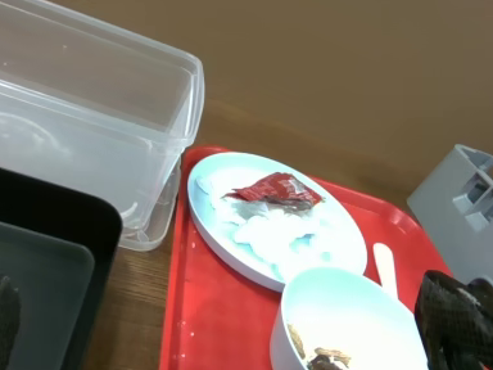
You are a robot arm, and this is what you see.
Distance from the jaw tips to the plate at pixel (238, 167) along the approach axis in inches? 13.0 inches
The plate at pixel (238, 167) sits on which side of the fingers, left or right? Right
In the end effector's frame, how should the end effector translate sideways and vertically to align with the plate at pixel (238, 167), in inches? Right by 0.9 inches, down by 6.0 inches
